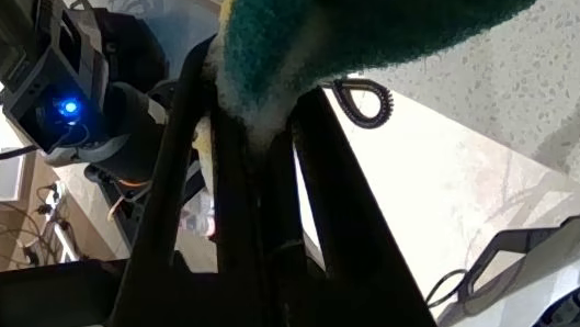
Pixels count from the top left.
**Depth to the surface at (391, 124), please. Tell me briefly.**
I'd estimate 1448 mm.

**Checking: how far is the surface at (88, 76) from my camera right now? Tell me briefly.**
The camera is 587 mm from the surface at (88, 76).

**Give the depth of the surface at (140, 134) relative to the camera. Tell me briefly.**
Approximately 644 mm.

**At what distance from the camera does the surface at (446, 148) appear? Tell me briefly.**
Maybe 1350 mm.

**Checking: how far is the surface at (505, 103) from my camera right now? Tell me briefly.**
Roughly 427 mm.

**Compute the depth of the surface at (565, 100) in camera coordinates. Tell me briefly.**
The depth is 399 mm.

